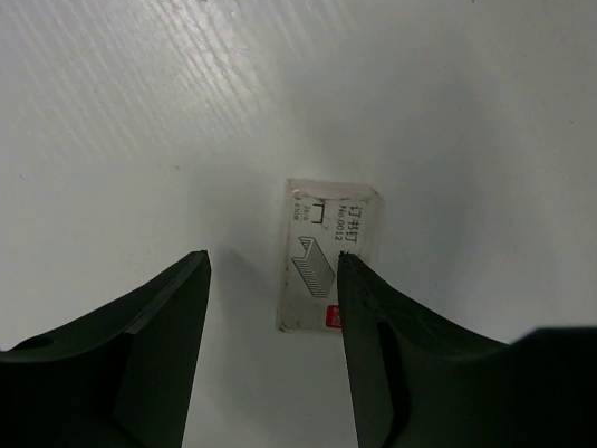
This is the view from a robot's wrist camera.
Check: the small white staple box seen at (x=325, y=254) nearer than 7.8 cm to camera? nope
State how much farther from the camera the spot at (x=39, y=95) is than the spot at (x=400, y=354). (Unit: centimeters) Answer in a sentence. The gap is 7.6 cm.
Not the pixel distance, the real one: how far is the spot at (x=104, y=329) from the small white staple box seen at (x=325, y=254)? (Unit: centimeters) Tell me briefly. 8.4 cm
What's the depth of the spot at (x=65, y=65) in this frame? (Unit: centimeters) Answer in a sentence. The depth is 14.7 cm.
